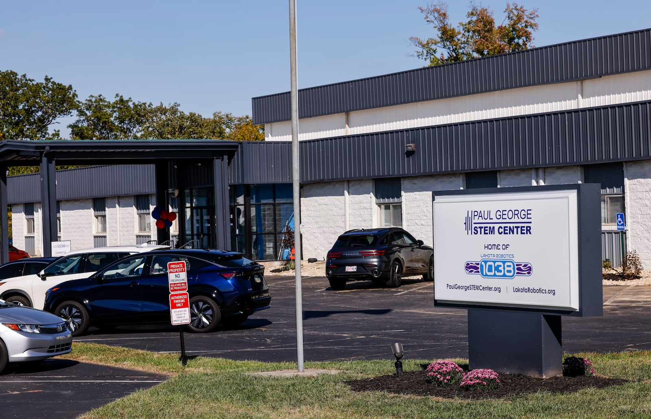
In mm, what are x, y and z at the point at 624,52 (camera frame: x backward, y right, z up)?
(-34094, 12884, 6780)

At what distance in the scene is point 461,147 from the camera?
30656mm

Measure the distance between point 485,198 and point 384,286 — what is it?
15.8 metres

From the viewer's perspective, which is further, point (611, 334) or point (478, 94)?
point (478, 94)

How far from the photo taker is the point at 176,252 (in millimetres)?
16516

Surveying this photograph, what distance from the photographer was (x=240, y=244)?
3597 cm

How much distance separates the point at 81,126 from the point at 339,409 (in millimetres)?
67664

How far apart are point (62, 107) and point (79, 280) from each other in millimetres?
56948

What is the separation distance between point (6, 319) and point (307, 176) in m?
24.3

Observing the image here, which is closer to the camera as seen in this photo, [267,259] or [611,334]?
[611,334]

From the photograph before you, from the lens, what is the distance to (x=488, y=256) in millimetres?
9555

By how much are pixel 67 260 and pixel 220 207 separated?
36.7 ft

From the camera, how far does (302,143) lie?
1430 inches

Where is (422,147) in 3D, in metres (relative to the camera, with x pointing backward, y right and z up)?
(-32.00, 3.94, 2.51)

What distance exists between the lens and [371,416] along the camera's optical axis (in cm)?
778

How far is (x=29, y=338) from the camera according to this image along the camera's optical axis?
12250 millimetres

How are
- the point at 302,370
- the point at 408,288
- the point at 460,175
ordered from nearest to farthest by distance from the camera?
1. the point at 302,370
2. the point at 408,288
3. the point at 460,175

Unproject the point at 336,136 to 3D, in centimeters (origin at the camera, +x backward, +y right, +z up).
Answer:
(-3541, 48, 325)

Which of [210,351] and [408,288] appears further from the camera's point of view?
[408,288]

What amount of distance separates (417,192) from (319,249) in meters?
6.17

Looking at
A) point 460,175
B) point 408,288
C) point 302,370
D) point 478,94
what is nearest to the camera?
point 302,370

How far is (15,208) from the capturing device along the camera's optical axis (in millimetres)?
55938

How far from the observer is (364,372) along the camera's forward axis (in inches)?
404
